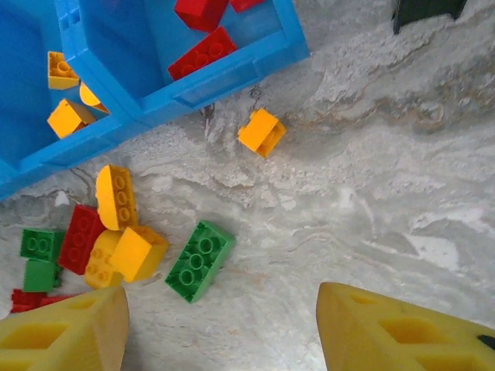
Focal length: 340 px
Would the green brick near (198, 260) remain out ahead of the end effector after it moves 30 cm forward?
Answer: No.
The green brick near (198, 260) sits on which side of the fingers, left or right?
Answer: Left.
How much reach is still needed along the approach axis to get level with the orange brick near (260, 131)? Give it in centimetres.
Answer: Approximately 18.6 cm.
